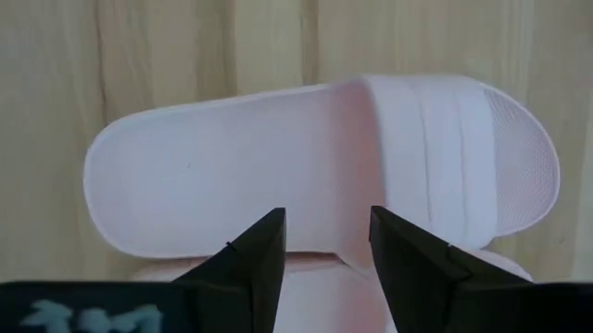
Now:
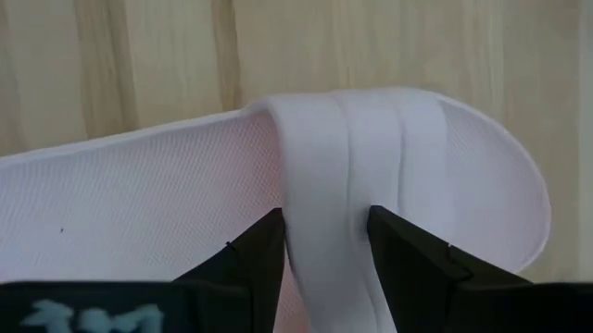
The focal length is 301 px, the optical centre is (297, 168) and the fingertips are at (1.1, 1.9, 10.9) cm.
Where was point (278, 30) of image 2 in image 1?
[351, 19]
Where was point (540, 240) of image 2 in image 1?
[548, 204]
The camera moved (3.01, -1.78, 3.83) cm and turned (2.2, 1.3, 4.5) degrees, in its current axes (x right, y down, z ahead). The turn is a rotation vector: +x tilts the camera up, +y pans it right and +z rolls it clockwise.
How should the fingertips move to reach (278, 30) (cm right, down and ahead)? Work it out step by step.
Match in image 1: (351, 19)
Lens distortion: small
Corrected for the turn = (351, 19) rotated by (-2.2, -1.3, -4.5) degrees = (332, 30)
Disparity in x = 332 - 278 = 54 px
Pixels from centre = 332 - 297 = 35 px
Depth = (focal length * move right - pixels from centre * move ahead) / disparity = (301 * 3.01 - 35 * 3.83) / 54 = (906.01 - 134.05) / 54 = 771.96 / 54 = 14.3 cm
Right of the camera = (x - centre x) * depth / focal length = (278 - 297) * 14.3 / 301 = -0.9 cm
Down from the camera = (y - centre y) * depth / focal length = (30 - 168) * 14.3 / 301 = -6.6 cm
From the fingertips = (right, down, depth) - fingertips = (-0.9, -6.6, 14.3) - (1.1, 1.9, 10.9) = (-2.0, -8.5, 3.4) cm
Would closing now pinch that exact spot? no
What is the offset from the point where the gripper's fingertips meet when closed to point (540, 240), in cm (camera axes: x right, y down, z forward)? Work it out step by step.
Match in image 1: (548, 204)
Lens distortion: small
Corrected for the turn = (548, 204) rotated by (-2.2, -1.3, -4.5) degrees = (540, 196)
Disparity in y = 196 - 240 = -44 px
Pixels from centre = 196 - 168 = 28 px
Depth = (focal length * move down - pixels from centre * move ahead) / disparity = (301 * (-1.78) - 28 * 3.83) / (-44) = (-535.78 - 107.24) / (-44) = -643.02 / (-44) = 14.6 cm
Right of the camera ~ 12.0 cm
Down from the camera ~ 3.5 cm
From the fingertips = (right, down, depth) - fingertips = (12.0, 3.5, 14.6) - (1.1, 1.9, 10.9) = (10.9, 1.6, 3.7) cm
Would closing now pinch that exact spot? no
